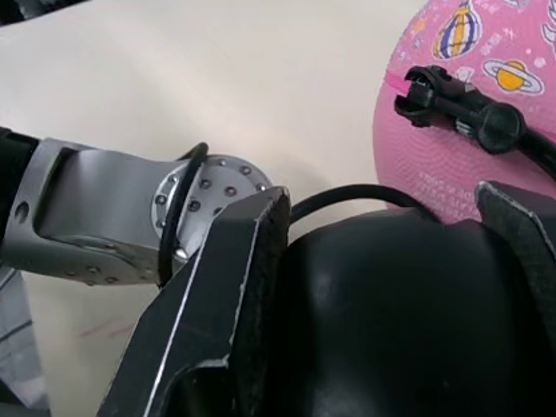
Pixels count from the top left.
The black handle at pixel 419,346 appears at a camera distance of 68 mm.
The spot at 431,4 appears at a camera distance of 219 mm.
The spot at 448,308 appears at a camera distance of 71 mm.
The spot at 181,274 appears at a camera distance of 72 mm.
The spot at 515,234 appears at a camera distance of 79 mm.
The spot at 91,389 appears at a camera distance of 303 mm.
Measured point to point, the spot at 431,4 and the spot at 515,234 are 172 mm apart.
The distance between the camera and the spot at 374,277 comes out to 75 mm.
